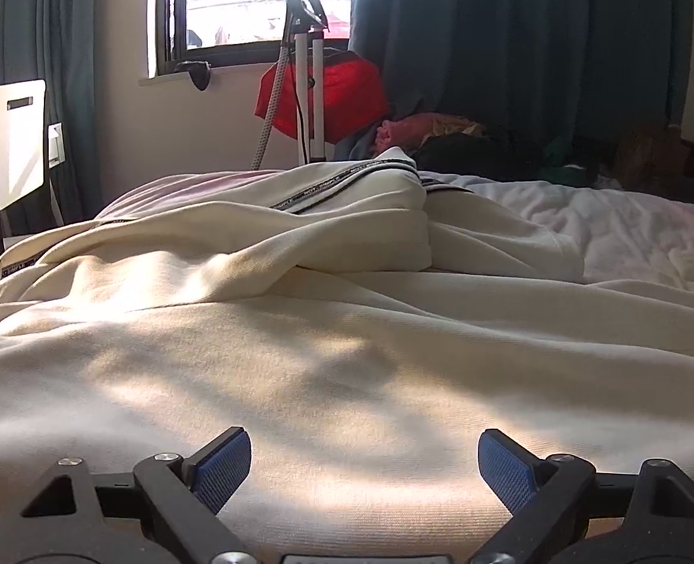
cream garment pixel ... x=350, y=355
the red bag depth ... 127.1 cm.
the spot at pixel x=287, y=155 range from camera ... 160.2 cm.
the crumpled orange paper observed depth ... Not in frame.
